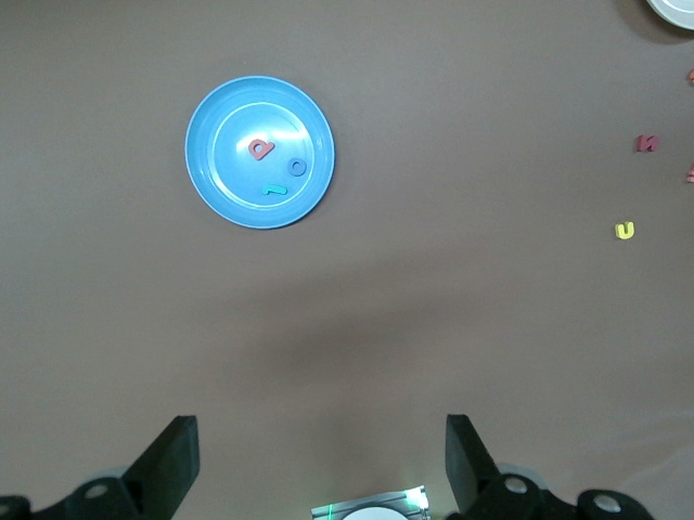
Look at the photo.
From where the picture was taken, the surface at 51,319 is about 61 centimeters away.
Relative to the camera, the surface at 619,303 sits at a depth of 65 centimeters.
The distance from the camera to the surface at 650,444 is 70 centimeters.
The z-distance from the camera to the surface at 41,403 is 64 centimeters.
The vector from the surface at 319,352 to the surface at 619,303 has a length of 47 centimeters.
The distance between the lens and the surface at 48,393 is 64 centimeters.
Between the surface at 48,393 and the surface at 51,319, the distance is 12 centimeters.
